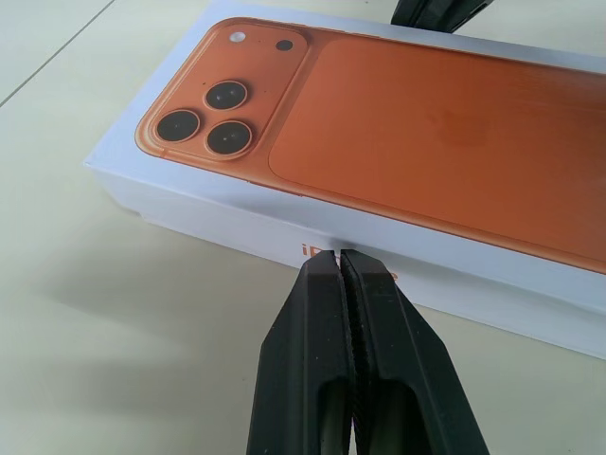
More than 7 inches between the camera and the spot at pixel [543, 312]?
Nope.
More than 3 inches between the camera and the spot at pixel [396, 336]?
Nope.
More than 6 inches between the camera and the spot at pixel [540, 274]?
Nope.
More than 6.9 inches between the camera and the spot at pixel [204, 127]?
Nope.
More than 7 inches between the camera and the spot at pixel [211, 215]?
Nope.
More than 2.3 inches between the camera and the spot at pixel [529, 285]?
Yep.
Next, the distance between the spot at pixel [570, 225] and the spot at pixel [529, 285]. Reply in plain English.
Approximately 0.8 inches.
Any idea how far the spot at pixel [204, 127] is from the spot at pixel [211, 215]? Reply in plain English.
roughly 1.1 inches
